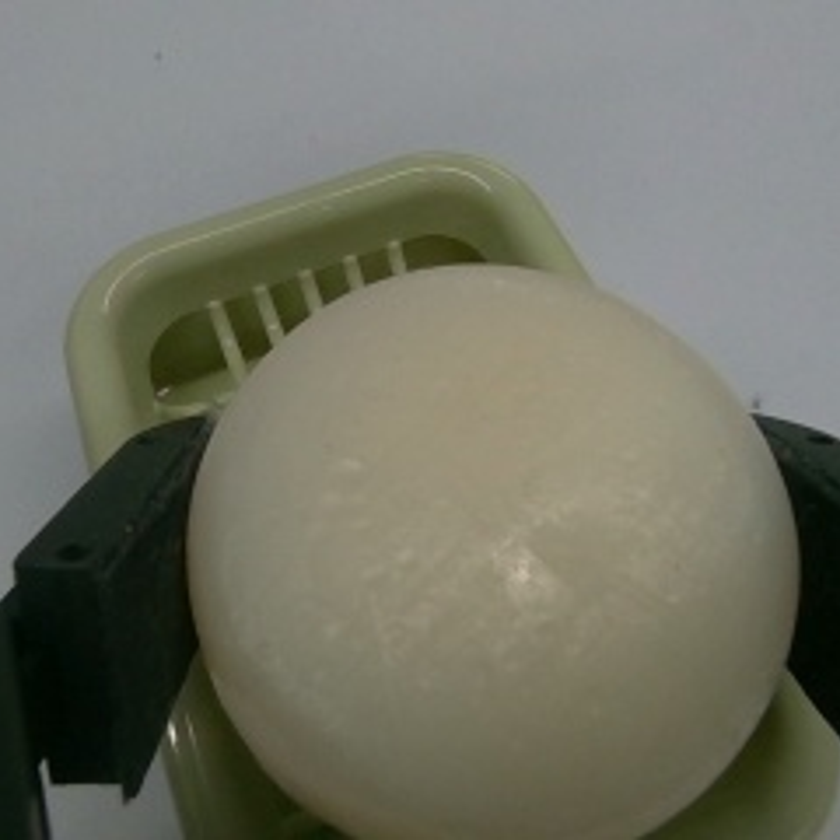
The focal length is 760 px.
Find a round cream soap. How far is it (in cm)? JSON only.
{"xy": [491, 551], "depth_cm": 6.8}
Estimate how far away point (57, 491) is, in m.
0.146
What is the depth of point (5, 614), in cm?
6.7
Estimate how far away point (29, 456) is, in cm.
15.0
